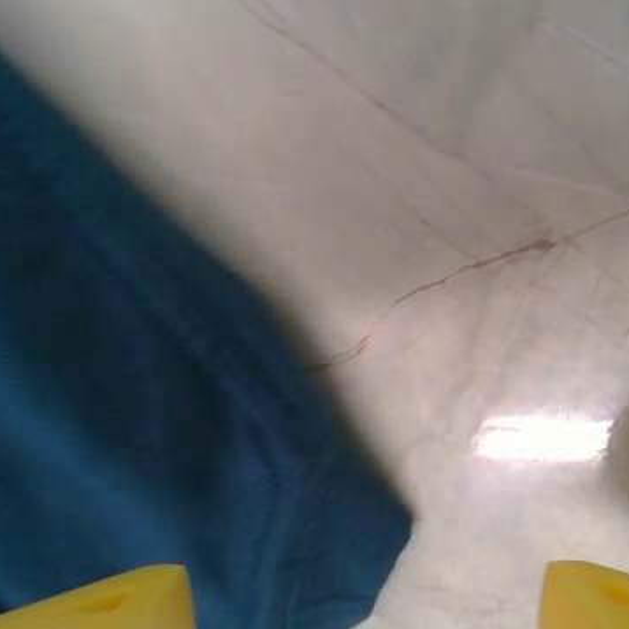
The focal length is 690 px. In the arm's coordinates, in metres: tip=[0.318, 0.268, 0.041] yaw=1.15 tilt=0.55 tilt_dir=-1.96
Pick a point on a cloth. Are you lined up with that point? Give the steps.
Cloth: pixel (50, 401)
Where the gripper would land: (451, 482)
Offset right in the image ≈ -0.054 m
Offset up in the image ≈ 0.016 m
Image right, in the arm's axes = (cos(yaw), sin(yaw)) = (cos(1.15), sin(1.15)) = (0.408, 0.913)
Image up, in the arm's axes = (-sin(yaw), cos(yaw)) = (-0.913, 0.408)
Move = offset right · image right + offset up · image up = -0.054 · (0.408, 0.913) + 0.016 · (-0.913, 0.408) = (-0.037, -0.043) m
Goal = tip + move = (0.318, 0.268) + (-0.037, -0.043) = (0.281, 0.225) m
Distance to move = √((-0.037)² + (-0.043)²) = 0.057 m
Lined up (within 0.02 m)? 0.057 ≥ 0.02, so no
